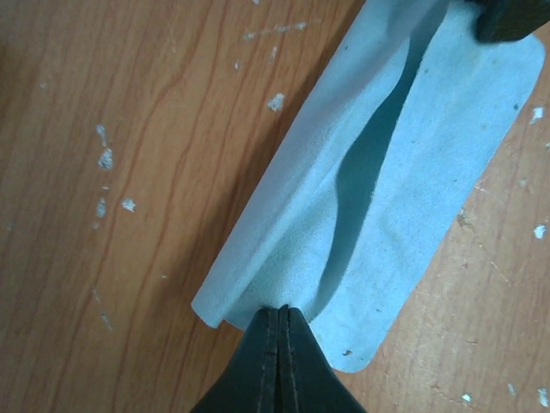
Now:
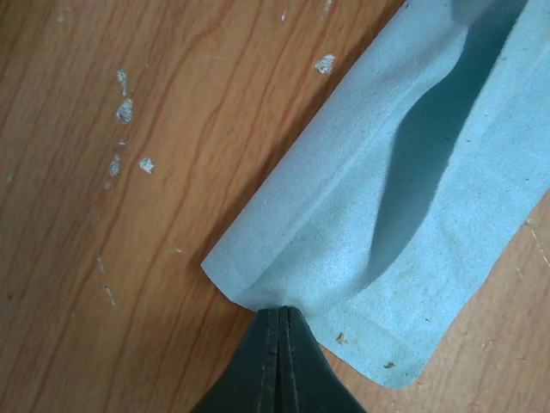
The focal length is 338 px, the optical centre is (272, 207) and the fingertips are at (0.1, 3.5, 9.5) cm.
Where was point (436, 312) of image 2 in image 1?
[385, 303]
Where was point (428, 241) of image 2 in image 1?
[373, 240]
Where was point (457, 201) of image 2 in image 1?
[396, 204]
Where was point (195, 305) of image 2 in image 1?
[182, 324]
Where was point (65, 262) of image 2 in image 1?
[65, 297]
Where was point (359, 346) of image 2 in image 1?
[322, 339]
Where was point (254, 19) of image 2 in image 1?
[212, 70]
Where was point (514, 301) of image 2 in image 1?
[462, 292]
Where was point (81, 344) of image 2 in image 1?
[84, 367]
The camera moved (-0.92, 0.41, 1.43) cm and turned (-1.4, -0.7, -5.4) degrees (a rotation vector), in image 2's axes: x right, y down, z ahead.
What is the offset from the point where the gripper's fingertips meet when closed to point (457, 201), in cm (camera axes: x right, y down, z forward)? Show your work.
In image 1: (396, 204)
Lens distortion: small
Without the rotation = (396, 204) rotated by (1.4, 0.7, 5.4) degrees = (401, 208)
Shift in x = 401 - 457 = -56 px
Pixels from centre = 401 - 272 = 129 px
Depth = (focal length * move right - pixels from centre * move ahead) / shift = (338 * (-0.92) - 129 * 1.43) / (-56) = (-310.96 - 184.47) / (-56) = -495.43 / (-56) = 8.8 cm
Right of the camera = (x - centre x) * depth / focal length = (457 - 272) * 8.8 / 338 = 4.8 cm
Down from the camera = (y - centre y) * depth / focal length = (201 - 207) * 8.8 / 338 = -0.2 cm
Offset = (right, down, depth) - fingertips = (4.8, -0.2, 8.8) - (0.1, 3.5, 9.5) = (4.7, -3.7, -0.7) cm
If I closed now, would that point be between the fingertips? no
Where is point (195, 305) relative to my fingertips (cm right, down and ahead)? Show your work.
In image 1: (182, 324)
Lens distortion: small
Without the rotation = (182, 324) rotated by (1.4, 0.7, 5.4) degrees = (177, 306)
Shift in x = 177 - 195 = -18 px
Pixels from centre = 177 - 272 = -95 px
Depth = (focal length * move right - pixels from centre * move ahead) / shift = (338 * (-0.92) - (-95) * 1.43) / (-18) = (-310.96 - (-135.85)) / (-18) = -175.11 / (-18) = 9.7 cm
Right of the camera = (x - centre x) * depth / focal length = (195 - 272) * 9.7 / 338 = -2.2 cm
Down from the camera = (y - centre y) * depth / focal length = (305 - 207) * 9.7 / 338 = 2.8 cm
Offset = (right, down, depth) - fingertips = (-2.2, 2.8, 9.7) - (0.1, 3.5, 9.5) = (-2.3, -0.7, 0.2) cm
If I closed now, would that point be between the fingertips? maybe
